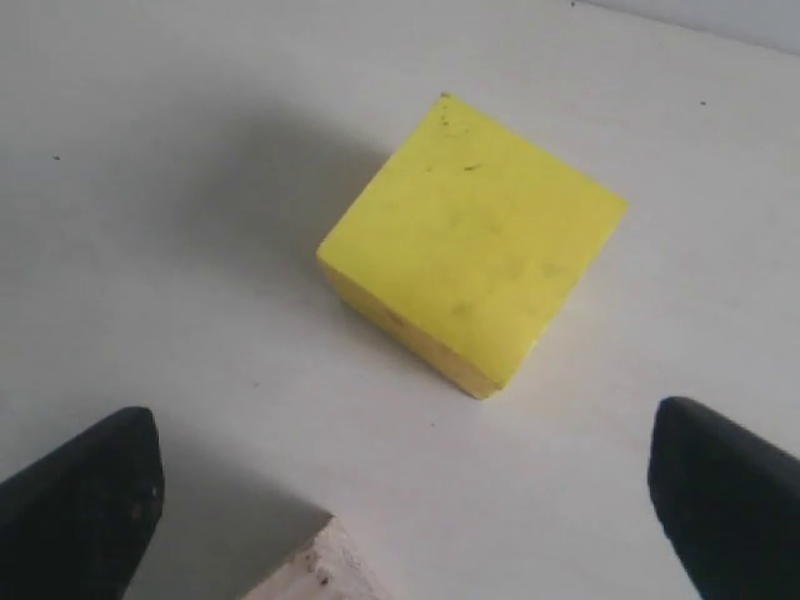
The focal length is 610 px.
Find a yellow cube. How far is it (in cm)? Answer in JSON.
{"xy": [470, 236], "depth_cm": 15.6}
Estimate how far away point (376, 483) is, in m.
0.198
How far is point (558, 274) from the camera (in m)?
0.152
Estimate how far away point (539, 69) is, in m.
0.235
